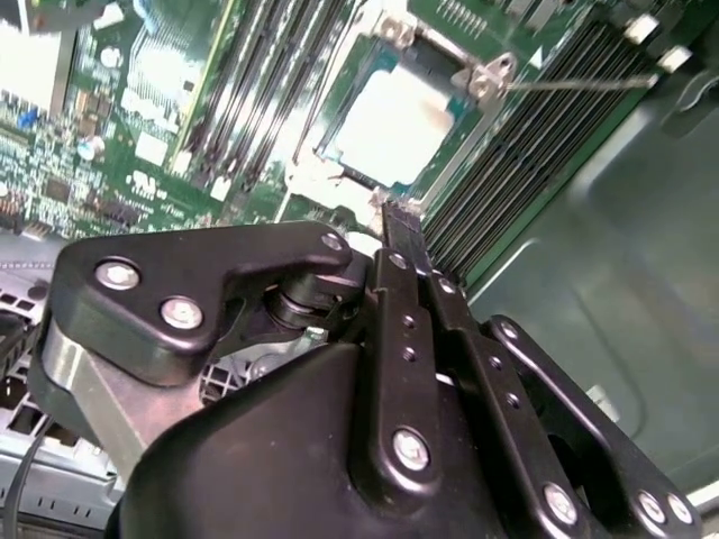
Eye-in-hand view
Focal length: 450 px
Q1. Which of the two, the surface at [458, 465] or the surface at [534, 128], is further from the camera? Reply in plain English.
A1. Ranking the surface at [458, 465] and the surface at [534, 128] by depth, the farther comes out as the surface at [534, 128].

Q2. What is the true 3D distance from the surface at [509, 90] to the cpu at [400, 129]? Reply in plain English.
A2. The direct distance between the surface at [509, 90] and the cpu at [400, 129] works out to 0.051 m.

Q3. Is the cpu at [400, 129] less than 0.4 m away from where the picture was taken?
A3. yep

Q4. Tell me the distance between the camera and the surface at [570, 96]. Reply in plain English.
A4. The range from the camera to the surface at [570, 96] is 0.196 m.

